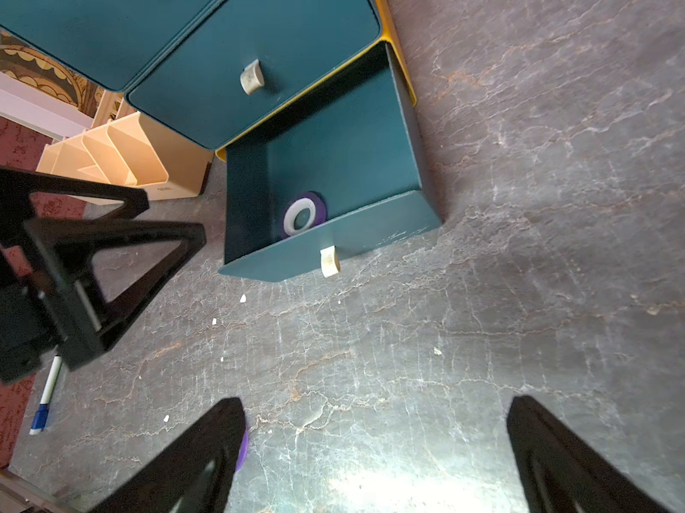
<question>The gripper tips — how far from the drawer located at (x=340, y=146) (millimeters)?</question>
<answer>It measures 256 mm.</answer>
